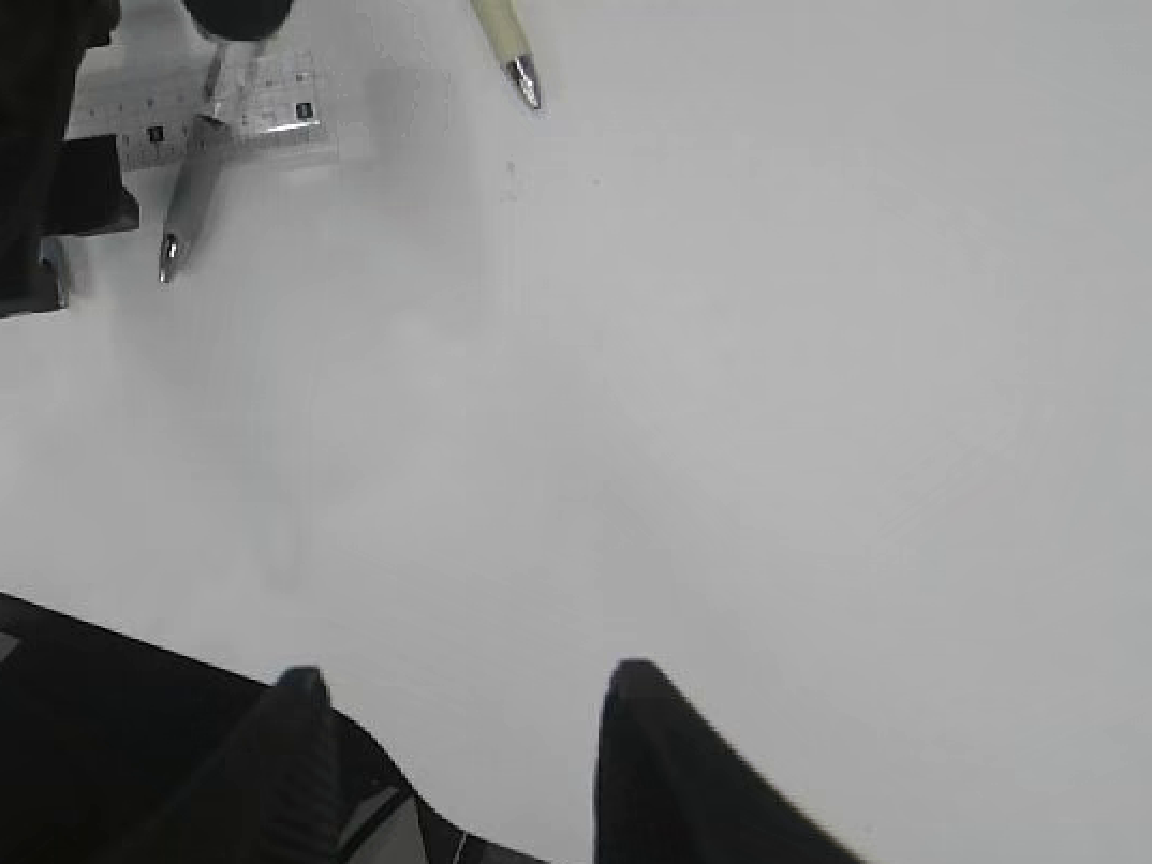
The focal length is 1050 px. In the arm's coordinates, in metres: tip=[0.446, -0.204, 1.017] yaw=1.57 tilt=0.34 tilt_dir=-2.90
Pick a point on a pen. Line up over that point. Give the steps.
Pen: at (520, 52)
Going straight down, the gripper lands at: (503, 479)
Offset right in the image ~ 0.006 m
Offset up in the image ~ 0.139 m
Image right, in the arm's axes = (cos(yaw), sin(yaw)) = (cos(1.57), sin(1.57)) = (0.001, 1.000)
Image up, in the arm's axes = (-sin(yaw), cos(yaw)) = (-1.000, 0.001)
Move = offset right * image right + offset up * image up = 0.006 * (0.001, 1.000) + 0.139 * (-1.000, 0.001) = (-0.139, 0.006) m
New position = tip + move = (0.446, -0.204) + (-0.139, 0.006) = (0.307, -0.198) m
Length of the move = sqrt((-0.139)**2 + 0.006**2) = 0.139 m
Lined up already (within 0.02 m)? 0.139 >= 0.02, so no
